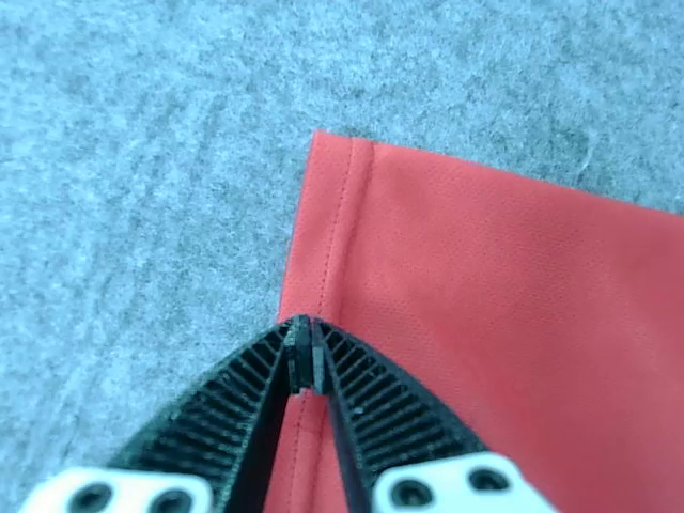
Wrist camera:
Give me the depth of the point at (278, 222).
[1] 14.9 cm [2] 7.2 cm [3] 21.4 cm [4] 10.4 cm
[1]
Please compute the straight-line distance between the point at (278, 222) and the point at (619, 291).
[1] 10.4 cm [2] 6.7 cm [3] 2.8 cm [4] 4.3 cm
[1]
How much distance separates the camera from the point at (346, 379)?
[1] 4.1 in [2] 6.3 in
[1]
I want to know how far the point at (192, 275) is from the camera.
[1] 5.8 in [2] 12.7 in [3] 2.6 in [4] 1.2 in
[1]
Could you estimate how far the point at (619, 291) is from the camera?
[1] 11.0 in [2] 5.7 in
[2]
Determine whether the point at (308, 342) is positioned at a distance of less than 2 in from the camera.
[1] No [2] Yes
[1]
